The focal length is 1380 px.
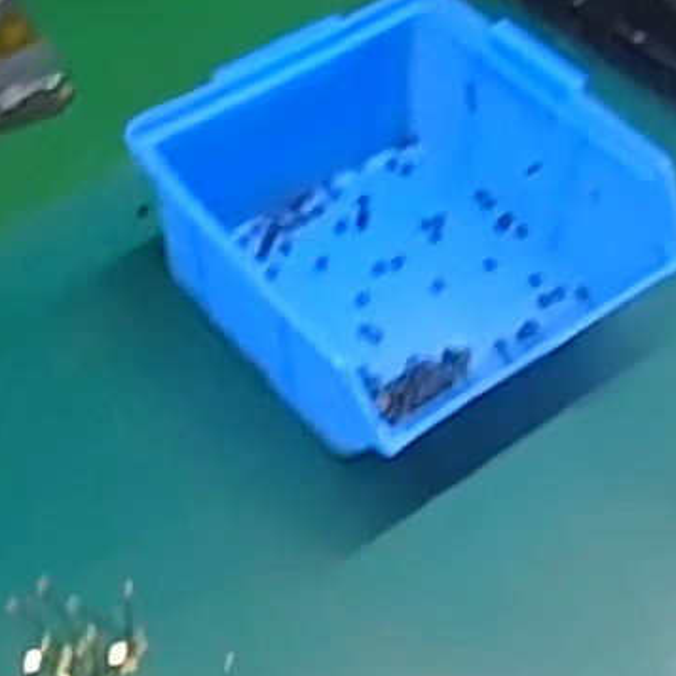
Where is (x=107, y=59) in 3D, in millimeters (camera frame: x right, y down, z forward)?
(-92, -111, 547)

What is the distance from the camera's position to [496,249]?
474 millimetres

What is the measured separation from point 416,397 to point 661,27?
0.182 metres

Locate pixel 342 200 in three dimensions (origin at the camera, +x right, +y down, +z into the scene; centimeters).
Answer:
(0.2, -4.9, 48.4)

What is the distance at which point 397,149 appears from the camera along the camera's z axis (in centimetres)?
49.3

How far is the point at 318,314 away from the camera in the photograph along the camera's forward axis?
0.451 m

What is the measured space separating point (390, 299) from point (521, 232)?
0.180 ft

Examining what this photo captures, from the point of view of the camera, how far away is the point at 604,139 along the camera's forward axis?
1.396 feet

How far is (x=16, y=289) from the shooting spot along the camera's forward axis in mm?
483

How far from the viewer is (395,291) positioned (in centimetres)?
45.8

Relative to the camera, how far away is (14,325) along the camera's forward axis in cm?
47.7

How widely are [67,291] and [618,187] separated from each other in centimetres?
19.2

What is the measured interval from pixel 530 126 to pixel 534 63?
0.020 m

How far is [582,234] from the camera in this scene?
17.63 inches

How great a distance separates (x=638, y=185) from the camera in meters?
0.421

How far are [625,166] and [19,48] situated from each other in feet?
0.859

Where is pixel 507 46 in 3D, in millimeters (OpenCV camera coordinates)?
(56, -95, 449)

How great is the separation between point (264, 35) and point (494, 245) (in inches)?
5.54
